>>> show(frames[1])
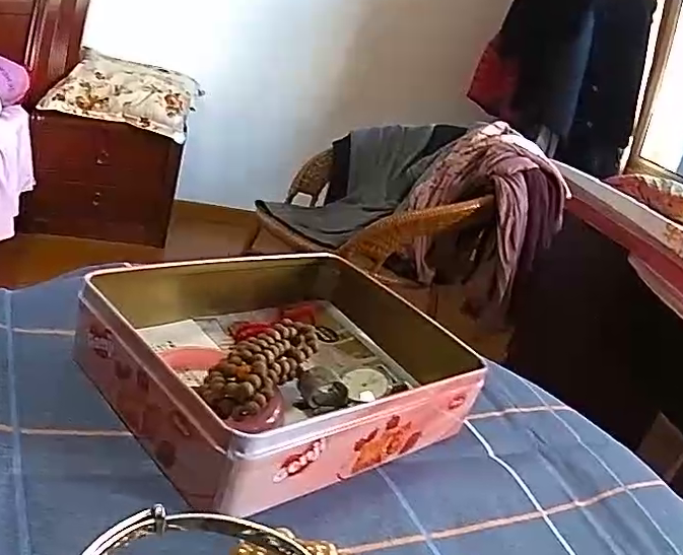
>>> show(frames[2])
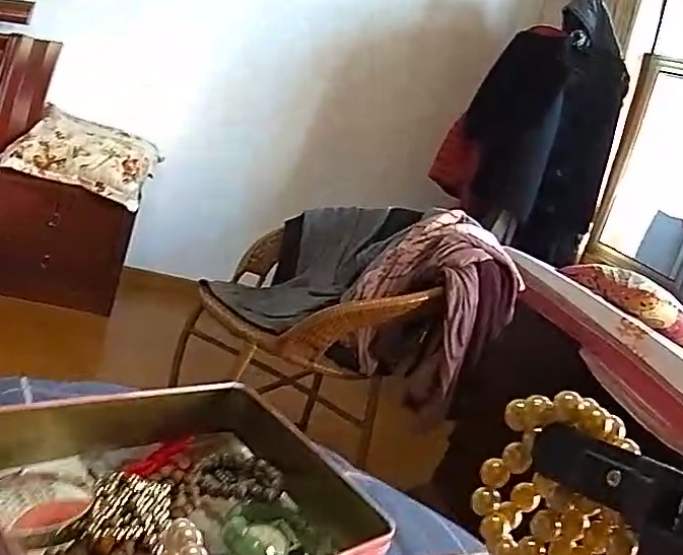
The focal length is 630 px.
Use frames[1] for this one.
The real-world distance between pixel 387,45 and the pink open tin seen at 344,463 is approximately 2.56 m.
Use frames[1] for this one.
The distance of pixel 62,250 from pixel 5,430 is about 1.92 m.
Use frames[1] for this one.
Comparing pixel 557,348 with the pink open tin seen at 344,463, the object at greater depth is pixel 557,348.
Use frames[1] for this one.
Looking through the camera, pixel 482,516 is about 0.31 m away.
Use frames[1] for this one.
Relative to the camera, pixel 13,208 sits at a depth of 1.66 m.
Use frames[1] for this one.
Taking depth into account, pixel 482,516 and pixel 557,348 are 1.50 m apart.
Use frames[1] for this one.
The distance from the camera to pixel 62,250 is 1.99 m.
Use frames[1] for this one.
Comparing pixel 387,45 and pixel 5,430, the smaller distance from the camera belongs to pixel 5,430.
